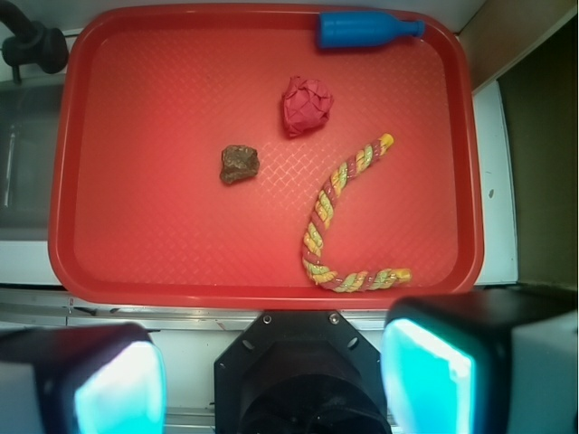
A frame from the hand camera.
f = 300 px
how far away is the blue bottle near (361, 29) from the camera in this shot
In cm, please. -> Roughly 28.6 centimetres from the viewpoint.
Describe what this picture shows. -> A red tray seen from above holds a blue bottle, a crumpled piece of red paper, a brown rock-like lump and a twisted multicoloured rope, with dark gripper parts along the bottom edge.
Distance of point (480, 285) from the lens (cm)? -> The camera is 29.7 centimetres from point (480, 285).
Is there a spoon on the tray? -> No, there is no spoon.
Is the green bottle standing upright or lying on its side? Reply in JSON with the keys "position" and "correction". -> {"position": "lying on its side", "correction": "the bottle is blue, not green"}
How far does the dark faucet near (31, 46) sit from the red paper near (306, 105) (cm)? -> Best guess: 28.0 centimetres.
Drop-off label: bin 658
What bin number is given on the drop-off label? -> Bin 658
